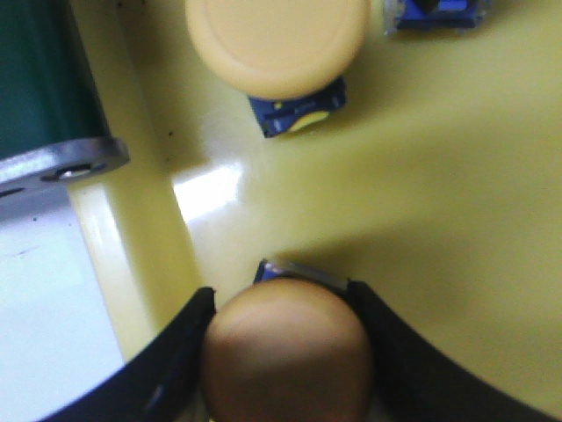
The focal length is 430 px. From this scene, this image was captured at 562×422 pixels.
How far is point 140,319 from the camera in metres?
0.14

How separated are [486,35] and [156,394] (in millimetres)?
162

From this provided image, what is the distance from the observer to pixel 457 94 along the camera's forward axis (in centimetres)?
16.2

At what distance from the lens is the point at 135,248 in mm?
141

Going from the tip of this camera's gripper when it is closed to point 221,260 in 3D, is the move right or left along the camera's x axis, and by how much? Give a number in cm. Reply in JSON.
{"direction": "left", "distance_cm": 2.5}

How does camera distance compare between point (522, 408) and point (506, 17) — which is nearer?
point (522, 408)

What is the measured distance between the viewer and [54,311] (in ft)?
0.56

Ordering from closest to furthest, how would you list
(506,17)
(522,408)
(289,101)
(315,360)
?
(522,408), (315,360), (289,101), (506,17)

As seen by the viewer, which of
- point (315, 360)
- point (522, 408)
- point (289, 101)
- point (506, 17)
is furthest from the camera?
point (506, 17)

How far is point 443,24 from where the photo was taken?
0.485 feet

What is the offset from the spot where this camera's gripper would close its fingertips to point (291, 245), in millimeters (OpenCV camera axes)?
(2, -15, 49)

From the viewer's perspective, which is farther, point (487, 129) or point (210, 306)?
point (487, 129)

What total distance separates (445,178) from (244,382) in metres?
0.11

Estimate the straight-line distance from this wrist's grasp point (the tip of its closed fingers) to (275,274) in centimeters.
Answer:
3.4

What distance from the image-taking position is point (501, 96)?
16.2 cm

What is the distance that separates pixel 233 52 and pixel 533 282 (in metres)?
0.14

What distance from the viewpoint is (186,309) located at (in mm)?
99

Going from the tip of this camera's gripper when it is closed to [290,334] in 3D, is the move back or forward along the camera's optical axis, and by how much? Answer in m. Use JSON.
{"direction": "back", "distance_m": 0.030}

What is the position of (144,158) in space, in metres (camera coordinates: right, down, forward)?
(-0.049, -0.015, 0.158)

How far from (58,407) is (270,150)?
0.432ft

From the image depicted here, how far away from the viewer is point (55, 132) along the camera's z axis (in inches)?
3.89

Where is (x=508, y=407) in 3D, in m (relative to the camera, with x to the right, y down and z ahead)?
(0.033, 0.029, 0.062)

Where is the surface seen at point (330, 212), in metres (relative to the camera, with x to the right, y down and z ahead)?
(0.020, 0.004, 0.165)

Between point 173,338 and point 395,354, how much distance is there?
0.141ft

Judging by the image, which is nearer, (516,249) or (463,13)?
(463,13)

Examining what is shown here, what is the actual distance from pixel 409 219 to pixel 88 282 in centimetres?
12.7

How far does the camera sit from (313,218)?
0.17 meters
